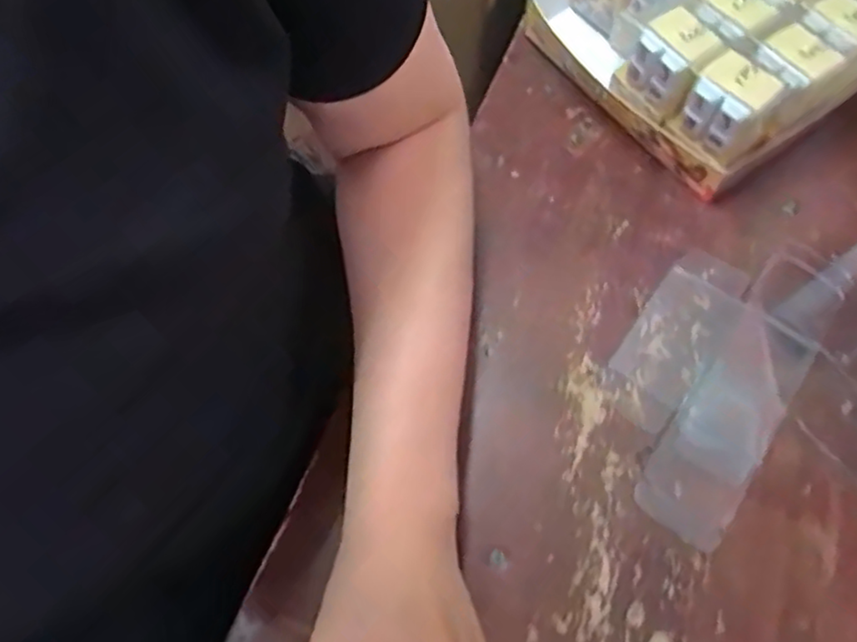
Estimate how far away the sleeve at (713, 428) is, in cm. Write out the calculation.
Edges: (776, 321), (668, 530)
Real size ~ 13.5 cm
Size in pixels = sqrt((776 - 668)**2 + (530 - 321)**2) = 235 px
Focal length ~ 670 px
Depth = focal length * real size / size in pixels = 670 * 13.5 / 235 = 38.5 cm
